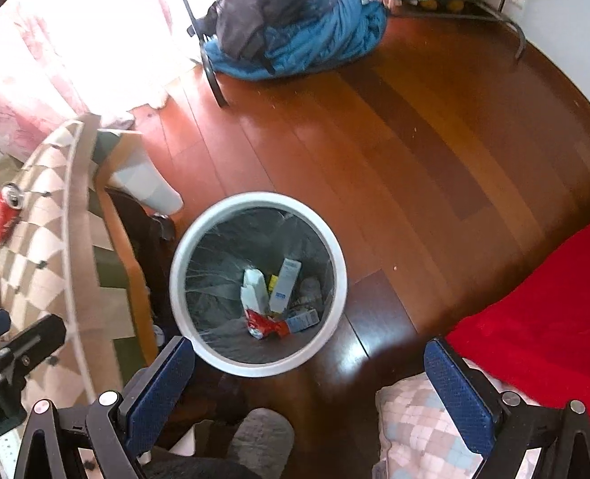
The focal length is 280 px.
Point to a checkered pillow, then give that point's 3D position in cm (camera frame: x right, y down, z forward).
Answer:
[423, 440], at (12.3, 19.3, 19.4)

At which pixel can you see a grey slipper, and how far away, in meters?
(261, 440), 0.466 meters

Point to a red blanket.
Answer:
[558, 314]

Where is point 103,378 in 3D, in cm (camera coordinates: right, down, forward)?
(-21.0, 14.4, 21.9)

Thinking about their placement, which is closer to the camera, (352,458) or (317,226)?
(317,226)

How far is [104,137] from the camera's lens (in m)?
0.444

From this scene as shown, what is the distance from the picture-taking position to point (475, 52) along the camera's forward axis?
0.799m

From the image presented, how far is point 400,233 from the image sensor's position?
0.623 metres

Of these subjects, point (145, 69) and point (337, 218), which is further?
point (145, 69)

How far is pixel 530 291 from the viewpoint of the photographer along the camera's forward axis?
363 millimetres

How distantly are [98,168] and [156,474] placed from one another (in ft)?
1.799

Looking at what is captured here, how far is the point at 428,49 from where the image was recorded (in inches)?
32.30

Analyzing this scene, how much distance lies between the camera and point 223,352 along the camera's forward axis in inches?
14.06

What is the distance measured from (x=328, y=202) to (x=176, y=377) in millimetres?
616

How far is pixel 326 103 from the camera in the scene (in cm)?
77.7

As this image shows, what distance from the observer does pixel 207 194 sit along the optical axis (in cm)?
74.0

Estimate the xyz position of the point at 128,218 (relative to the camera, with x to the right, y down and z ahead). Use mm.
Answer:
(-394, -57, 571)

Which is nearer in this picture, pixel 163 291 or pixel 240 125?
pixel 163 291

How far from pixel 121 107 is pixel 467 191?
1.248 meters

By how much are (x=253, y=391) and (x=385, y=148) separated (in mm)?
703
